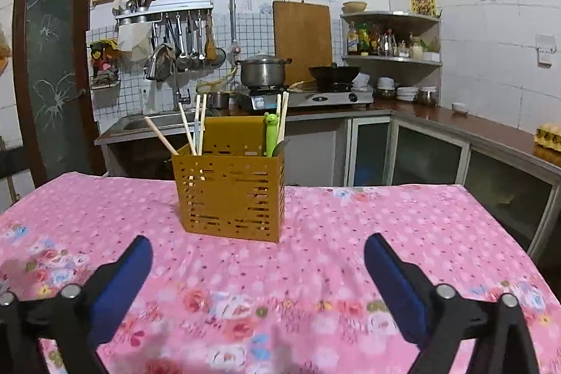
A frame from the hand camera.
**Does the steel pot at [264, 71] measure narrower than 10 centimeters?**
No.

**Tell me whether the pink floral cloth at [238, 338] has to head closer to the camera or farther from the camera to reach the steel pot at [264, 71].**
Farther.

**Tell me whether the steel pot at [264, 71] needs to go down or up in the image to reach the pink floral cloth at [238, 338].**
Down.

